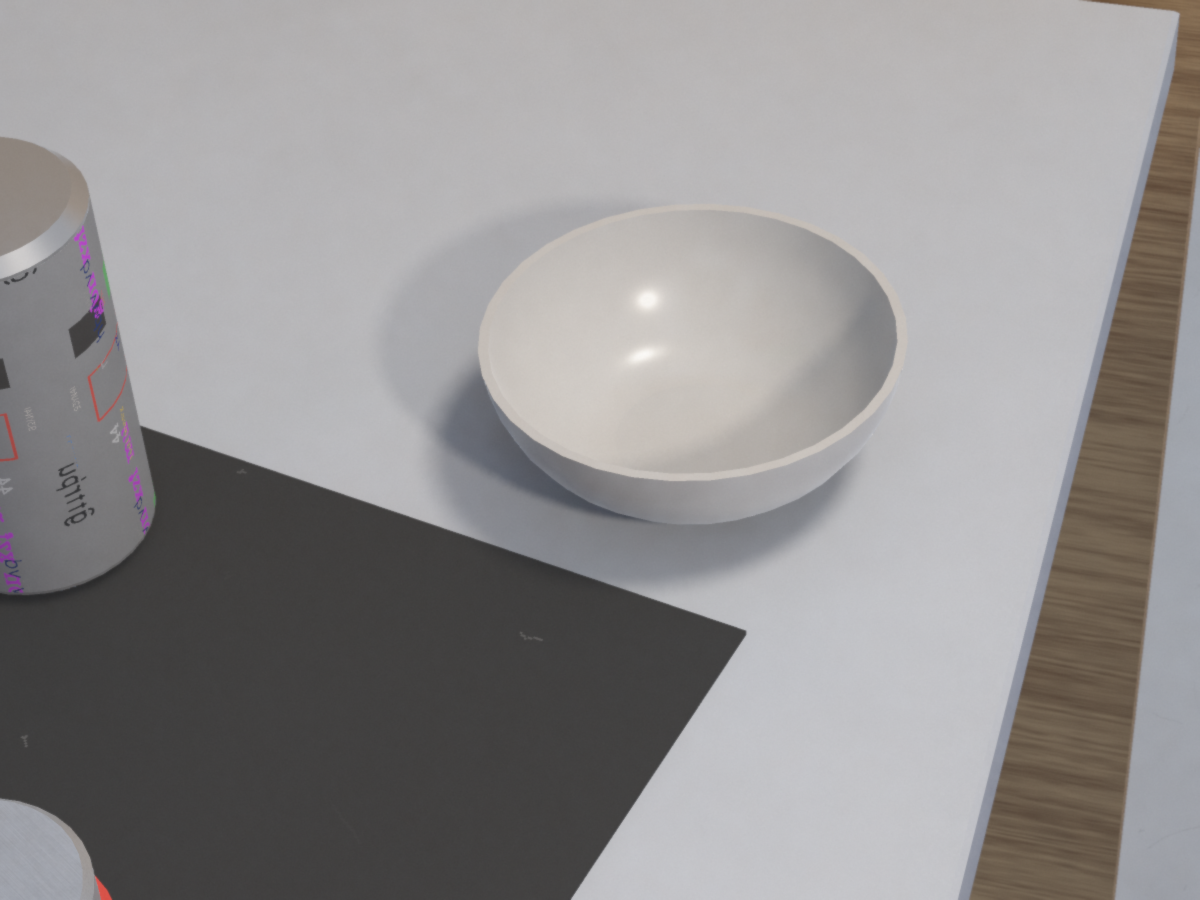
The bowl at (693, 360) has a depth from the camera of 87 centimetres.
In camera coordinates, the point at (399, 761) has a depth of 76 centimetres.
Ranking the point at (1186, 316) and the point at (1137, 434) by depth, the farther comes out as the point at (1186, 316).
In camera coordinates, the point at (1153, 68) has a depth of 99 centimetres.
Of the point at (49, 865) and the point at (518, 474), nearest the camera position is the point at (49, 865).
